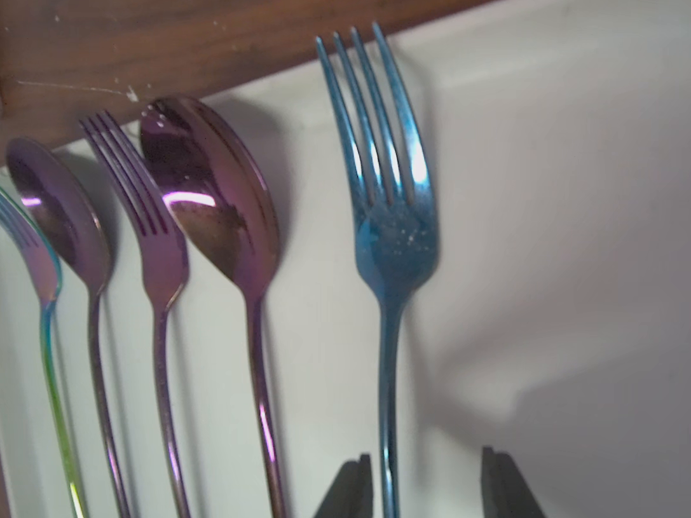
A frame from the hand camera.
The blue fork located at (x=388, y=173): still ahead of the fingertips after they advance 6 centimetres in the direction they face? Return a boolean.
False

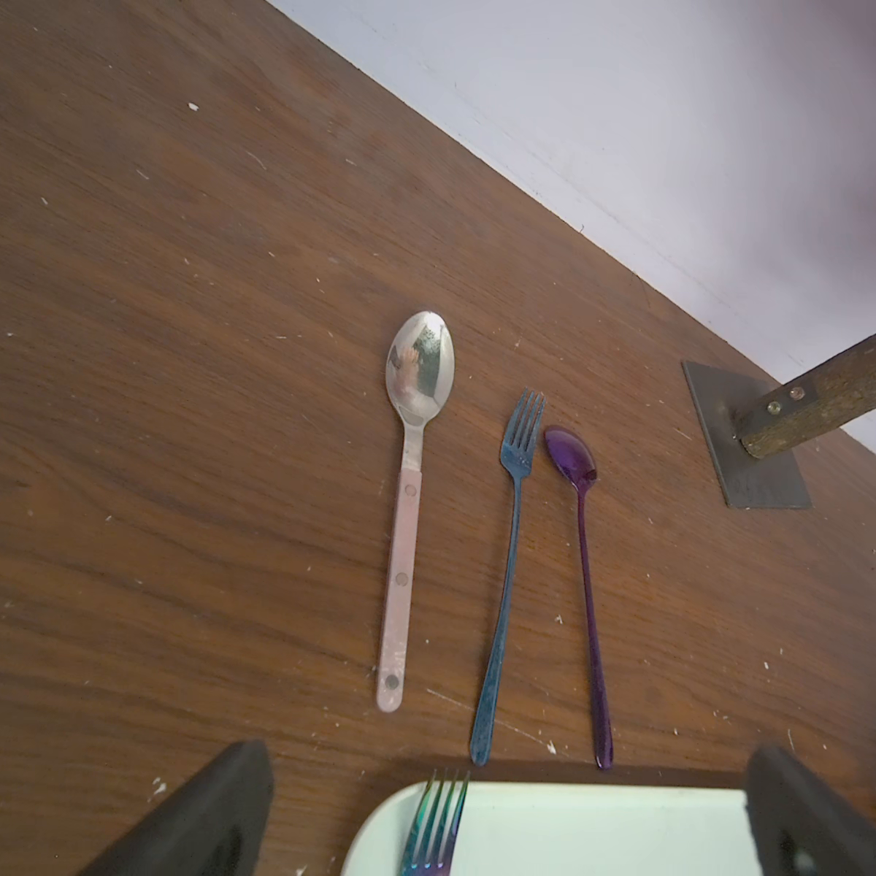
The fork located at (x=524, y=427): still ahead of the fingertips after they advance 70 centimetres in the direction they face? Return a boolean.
False

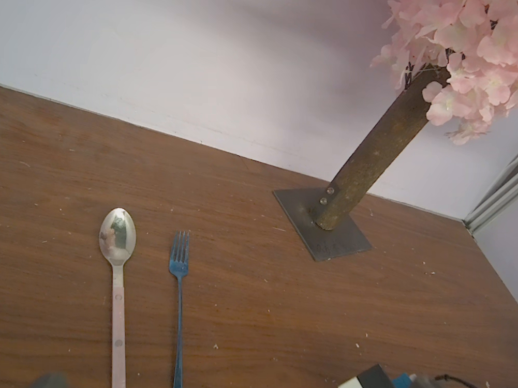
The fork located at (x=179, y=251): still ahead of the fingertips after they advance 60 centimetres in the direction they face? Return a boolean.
False

